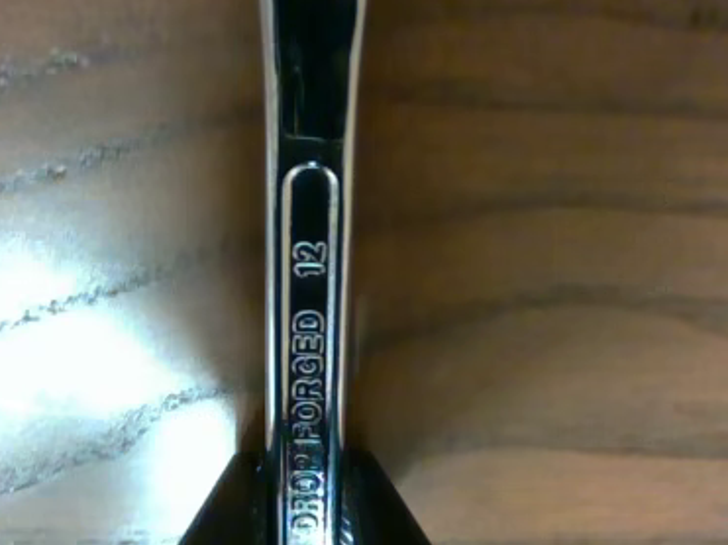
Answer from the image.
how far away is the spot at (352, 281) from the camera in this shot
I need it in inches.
3.3 inches.
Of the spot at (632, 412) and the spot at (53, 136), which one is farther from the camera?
The spot at (632, 412).
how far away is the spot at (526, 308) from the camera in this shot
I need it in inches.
3.5 inches.
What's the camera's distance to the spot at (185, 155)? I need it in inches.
2.9 inches.
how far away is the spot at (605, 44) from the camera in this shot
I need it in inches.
3.0 inches.
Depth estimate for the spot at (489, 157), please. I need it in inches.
3.1 inches.
